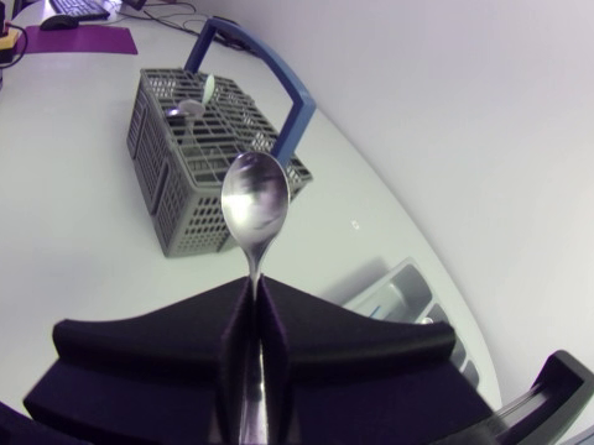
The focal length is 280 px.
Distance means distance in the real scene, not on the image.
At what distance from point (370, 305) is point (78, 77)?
0.672 meters

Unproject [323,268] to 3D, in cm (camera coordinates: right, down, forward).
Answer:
(4.0, 6.8, 41.2)

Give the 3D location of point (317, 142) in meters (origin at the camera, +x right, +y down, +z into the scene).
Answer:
(0.053, -0.197, 0.680)

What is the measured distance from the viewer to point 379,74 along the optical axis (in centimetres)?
71.8

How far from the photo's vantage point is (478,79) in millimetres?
529

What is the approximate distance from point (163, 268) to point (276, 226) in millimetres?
217

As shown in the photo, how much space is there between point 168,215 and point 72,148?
20.0 cm

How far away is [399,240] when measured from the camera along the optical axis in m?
0.600

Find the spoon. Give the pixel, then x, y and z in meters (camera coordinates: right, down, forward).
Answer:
(254, 203), at (-0.017, -0.008, 0.110)

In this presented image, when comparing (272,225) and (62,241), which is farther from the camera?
(62,241)

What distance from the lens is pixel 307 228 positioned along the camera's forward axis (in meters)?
0.451

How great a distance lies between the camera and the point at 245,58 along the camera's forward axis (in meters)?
0.869

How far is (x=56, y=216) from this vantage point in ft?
0.737

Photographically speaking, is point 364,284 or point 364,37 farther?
point 364,37

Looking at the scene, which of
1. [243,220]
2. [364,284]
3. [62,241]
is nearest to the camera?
[243,220]

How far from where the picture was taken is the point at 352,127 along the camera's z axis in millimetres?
817

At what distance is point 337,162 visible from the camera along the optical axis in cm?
66.9

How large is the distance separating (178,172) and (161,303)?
5.22 inches
